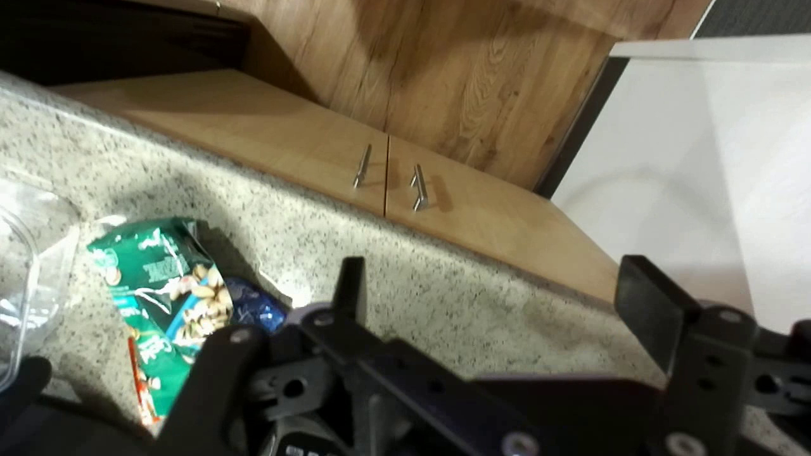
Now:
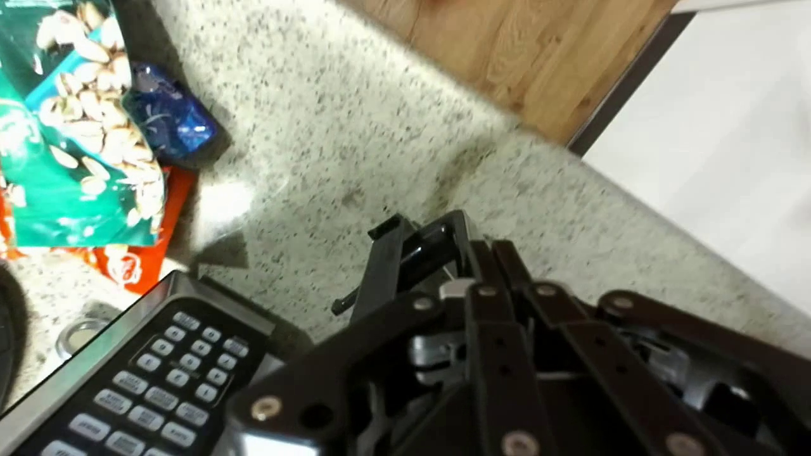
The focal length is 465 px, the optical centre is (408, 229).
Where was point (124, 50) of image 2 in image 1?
[224, 285]
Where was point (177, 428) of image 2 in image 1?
out of view
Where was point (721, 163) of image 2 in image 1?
[665, 208]
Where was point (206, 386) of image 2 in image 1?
out of view
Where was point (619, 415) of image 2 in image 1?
on the gripper
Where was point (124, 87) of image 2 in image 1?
[228, 310]
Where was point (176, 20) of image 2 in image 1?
[248, 247]
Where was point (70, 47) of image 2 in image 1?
[189, 293]
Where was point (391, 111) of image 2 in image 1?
[407, 277]
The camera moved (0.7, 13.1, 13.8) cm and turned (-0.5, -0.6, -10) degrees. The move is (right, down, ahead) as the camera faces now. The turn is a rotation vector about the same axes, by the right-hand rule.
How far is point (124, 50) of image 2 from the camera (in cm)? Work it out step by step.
In image 1: (224, 285)
Lens distortion: small
Corrected for the turn = (224, 285) rotated by (0.5, 0.6, 10) degrees = (223, 248)
Disparity in y = 248 - 50 = 198 px
Pixels from centre = 248 - 229 = 19 px
Depth = (focal length * move down - pixels from centre * move ahead) / disparity = (465 * 13.1 - 19 * 13.8) / 198 = (6091.5 - 262.2) / 198 = 5829.3 / 198 = 29.4 cm
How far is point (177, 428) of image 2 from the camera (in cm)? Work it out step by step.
In image 1: out of view, so can't triangulate
Depth by eye ≈ 25.2 cm
